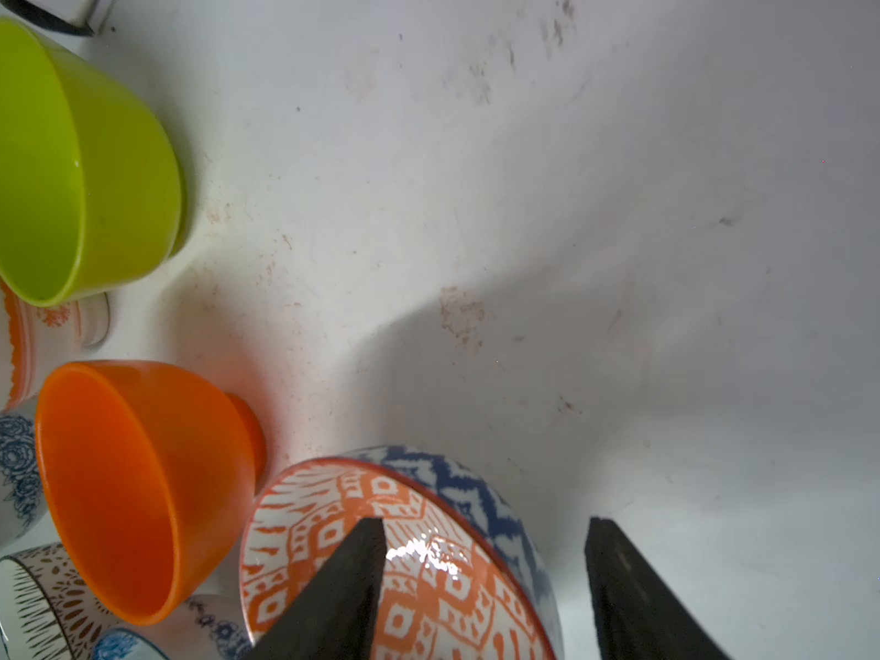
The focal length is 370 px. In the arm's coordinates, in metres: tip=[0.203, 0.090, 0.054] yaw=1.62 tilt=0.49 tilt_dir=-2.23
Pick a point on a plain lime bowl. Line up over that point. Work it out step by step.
Plain lime bowl: pixel (92, 248)
Where the gripper would land: (530, 450)
Error right in the image ~ -0.173 m
Error up in the image ~ 0.071 m
Image right, in the arm's axes = (cos(yaw), sin(yaw)) = (cos(1.62), sin(1.62)) = (-0.049, 0.999)
Image up, in the arm's axes = (-sin(yaw), cos(yaw)) = (-0.999, -0.049)
Move = error right * image right + error up * image up = -0.173 * (-0.049, 0.999) + 0.071 * (-0.999, -0.049) = (-0.062, -0.176) m
Target = tip + move = (0.203, 0.090) + (-0.062, -0.176) = (0.141, -0.086) m
Distance to move = sqrt((-0.062)**2 + (-0.176)**2) = 0.187 m
Lined up before the move (within 0.02 m)? 0.187 >= 0.02, so no
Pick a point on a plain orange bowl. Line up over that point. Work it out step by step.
Plain orange bowl: pixel (151, 452)
Where the gripper would land: (530, 450)
Error right in the image ~ -0.125 m
Error up in the image ~ 0.002 m
Image right, in the arm's axes = (cos(yaw), sin(yaw)) = (cos(1.62), sin(1.62)) = (-0.049, 0.999)
Image up, in the arm's axes = (-sin(yaw), cos(yaw)) = (-0.999, -0.049)
Move = error right * image right + error up * image up = -0.125 * (-0.049, 0.999) + 0.002 * (-0.999, -0.049) = (0.004, -0.125) m
Target = tip + move = (0.203, 0.090) + (0.004, -0.125) = (0.207, -0.035) m
Distance to move = sqrt(0.004**2 + (-0.125)**2) = 0.125 m
Lined up before the move (within 0.02 m)? 0.125 >= 0.02, so no
